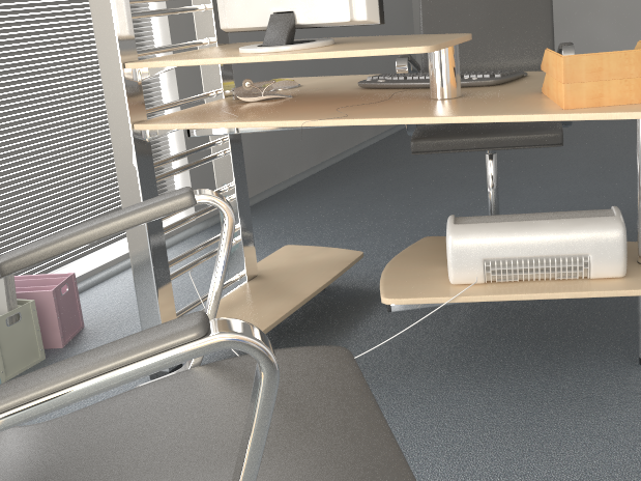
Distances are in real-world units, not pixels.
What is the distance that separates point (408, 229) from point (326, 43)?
5.61 ft

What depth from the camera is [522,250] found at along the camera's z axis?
2219mm

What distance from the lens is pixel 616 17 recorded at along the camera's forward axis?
611 centimetres

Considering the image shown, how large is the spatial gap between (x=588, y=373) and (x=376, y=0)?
1101 mm

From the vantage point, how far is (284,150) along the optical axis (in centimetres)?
498

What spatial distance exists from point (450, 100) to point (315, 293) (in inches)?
32.2

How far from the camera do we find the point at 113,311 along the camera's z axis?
3.26m

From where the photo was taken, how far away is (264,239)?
3.98m

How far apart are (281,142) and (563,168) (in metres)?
1.51

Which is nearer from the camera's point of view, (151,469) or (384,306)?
(151,469)

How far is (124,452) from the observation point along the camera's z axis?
112cm

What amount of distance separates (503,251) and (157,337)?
159 centimetres

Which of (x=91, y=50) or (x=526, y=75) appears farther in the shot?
(x=91, y=50)

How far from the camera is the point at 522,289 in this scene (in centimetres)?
222

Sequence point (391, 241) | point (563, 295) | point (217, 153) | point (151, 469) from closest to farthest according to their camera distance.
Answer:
point (151, 469) < point (563, 295) < point (217, 153) < point (391, 241)

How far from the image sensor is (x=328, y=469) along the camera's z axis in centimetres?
98

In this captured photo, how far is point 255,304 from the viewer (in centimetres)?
276

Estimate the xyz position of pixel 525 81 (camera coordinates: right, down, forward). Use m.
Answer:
(0.57, -0.44, 2.51)

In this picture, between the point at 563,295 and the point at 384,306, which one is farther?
the point at 384,306

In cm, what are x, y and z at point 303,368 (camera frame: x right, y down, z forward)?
(-2, 17, 124)

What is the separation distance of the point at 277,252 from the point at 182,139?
1.10 metres

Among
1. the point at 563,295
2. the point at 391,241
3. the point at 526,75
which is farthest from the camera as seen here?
the point at 391,241

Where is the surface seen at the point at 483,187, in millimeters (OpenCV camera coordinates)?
(808, -265, 4526)
